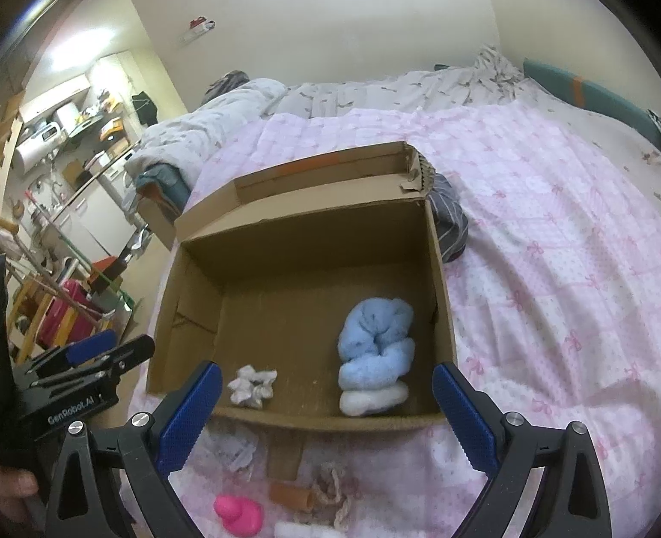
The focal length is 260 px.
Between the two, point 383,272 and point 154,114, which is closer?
point 383,272

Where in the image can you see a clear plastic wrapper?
[239, 450]

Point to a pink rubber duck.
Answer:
(239, 514)

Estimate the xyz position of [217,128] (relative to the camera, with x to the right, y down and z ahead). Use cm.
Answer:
(-34.3, -43.7, 67.4)

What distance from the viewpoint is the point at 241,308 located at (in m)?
0.337

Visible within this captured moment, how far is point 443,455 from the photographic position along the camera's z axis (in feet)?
0.548

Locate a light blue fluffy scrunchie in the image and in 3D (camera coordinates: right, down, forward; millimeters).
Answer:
[376, 345], at (44, 73, 243)

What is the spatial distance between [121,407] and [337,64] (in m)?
2.200

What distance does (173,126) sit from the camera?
0.666 meters

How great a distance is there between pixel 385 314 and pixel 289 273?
0.147 m

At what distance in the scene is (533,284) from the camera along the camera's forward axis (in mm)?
240

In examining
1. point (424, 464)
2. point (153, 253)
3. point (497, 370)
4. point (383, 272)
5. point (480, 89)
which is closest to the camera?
point (424, 464)

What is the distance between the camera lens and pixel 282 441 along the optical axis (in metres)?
0.216

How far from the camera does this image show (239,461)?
8.18 inches

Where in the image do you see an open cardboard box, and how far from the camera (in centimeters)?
(296, 233), 26.9 centimeters

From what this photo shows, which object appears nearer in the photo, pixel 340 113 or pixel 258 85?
pixel 340 113

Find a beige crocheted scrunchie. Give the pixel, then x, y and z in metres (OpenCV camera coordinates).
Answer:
(331, 491), at (0.001, 0.178, 0.157)

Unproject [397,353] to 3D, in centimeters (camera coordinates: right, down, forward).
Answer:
(5.8, 7.2, 21.4)

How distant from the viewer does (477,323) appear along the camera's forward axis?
0.838 feet

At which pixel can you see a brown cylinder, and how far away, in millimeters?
(290, 495), 171 millimeters

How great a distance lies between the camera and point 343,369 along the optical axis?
0.221 metres

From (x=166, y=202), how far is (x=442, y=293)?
1.970ft

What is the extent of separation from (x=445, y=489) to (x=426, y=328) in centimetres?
16.3
